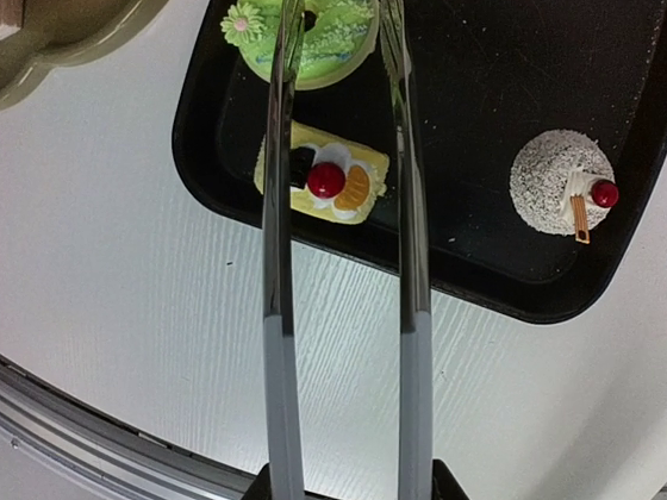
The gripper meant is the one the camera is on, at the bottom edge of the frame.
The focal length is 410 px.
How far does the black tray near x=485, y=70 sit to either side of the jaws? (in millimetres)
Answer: right: 67 mm
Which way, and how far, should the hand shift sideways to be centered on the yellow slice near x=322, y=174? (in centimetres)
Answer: left: 1.2 cm
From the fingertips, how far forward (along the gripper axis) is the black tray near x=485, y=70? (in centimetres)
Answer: roughly 14.8 cm
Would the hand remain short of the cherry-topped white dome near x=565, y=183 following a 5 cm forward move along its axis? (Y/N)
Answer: Y
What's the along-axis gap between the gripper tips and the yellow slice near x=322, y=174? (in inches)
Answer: roughly 3.6 in
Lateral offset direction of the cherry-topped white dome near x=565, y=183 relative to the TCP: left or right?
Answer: right
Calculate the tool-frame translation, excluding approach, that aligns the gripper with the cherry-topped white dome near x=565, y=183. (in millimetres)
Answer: right: 98 mm / up: 49 mm
